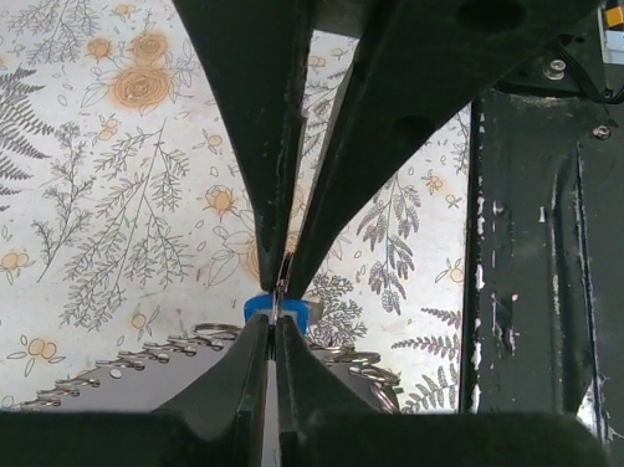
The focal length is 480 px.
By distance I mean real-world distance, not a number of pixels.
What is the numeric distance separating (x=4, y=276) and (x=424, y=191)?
0.26m

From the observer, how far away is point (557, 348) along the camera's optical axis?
0.26m

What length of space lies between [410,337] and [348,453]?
0.789 ft

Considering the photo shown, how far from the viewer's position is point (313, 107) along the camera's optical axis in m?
0.34

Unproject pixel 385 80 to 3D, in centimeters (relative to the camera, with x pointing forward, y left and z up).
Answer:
(8.0, -1.2, 2.5)

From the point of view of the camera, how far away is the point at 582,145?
0.32 meters

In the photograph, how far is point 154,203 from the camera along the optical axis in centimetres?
30.1

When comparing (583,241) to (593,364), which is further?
(583,241)

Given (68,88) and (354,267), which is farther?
(68,88)

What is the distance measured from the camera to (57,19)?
0.38 metres

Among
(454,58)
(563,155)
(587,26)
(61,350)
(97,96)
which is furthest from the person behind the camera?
(587,26)

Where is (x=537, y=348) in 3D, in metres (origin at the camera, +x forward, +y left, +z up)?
(0.261, -0.120, -0.062)

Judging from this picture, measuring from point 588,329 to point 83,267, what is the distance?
0.940 feet

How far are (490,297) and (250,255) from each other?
138 mm

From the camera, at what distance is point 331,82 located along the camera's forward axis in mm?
351

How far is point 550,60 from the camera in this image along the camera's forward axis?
0.35m

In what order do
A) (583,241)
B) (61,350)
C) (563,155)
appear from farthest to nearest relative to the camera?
1. (563,155)
2. (583,241)
3. (61,350)

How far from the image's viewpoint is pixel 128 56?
1.187 ft

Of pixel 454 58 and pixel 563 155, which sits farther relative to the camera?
pixel 563 155

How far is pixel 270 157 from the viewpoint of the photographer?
10.5 cm

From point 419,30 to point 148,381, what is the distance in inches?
5.15

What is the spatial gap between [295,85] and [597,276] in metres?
0.26

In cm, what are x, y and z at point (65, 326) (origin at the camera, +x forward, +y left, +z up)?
(26.1, 13.9, -5.2)
